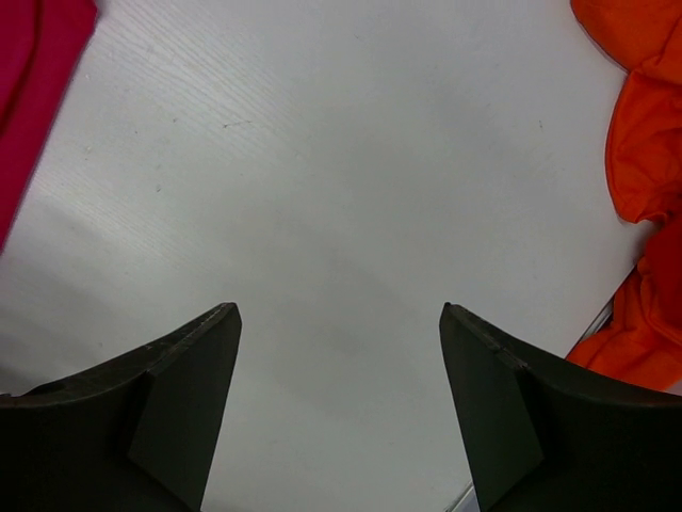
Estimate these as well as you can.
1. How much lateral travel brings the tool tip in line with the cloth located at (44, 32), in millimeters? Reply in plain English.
Laterally, the cloth located at (44, 32) lies away from the gripper tips by 194 mm to the left.
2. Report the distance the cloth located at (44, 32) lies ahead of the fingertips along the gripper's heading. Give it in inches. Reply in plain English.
The axial distance from the jaws to the cloth located at (44, 32) is 8.0 in.
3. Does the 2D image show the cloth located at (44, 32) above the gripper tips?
Yes.
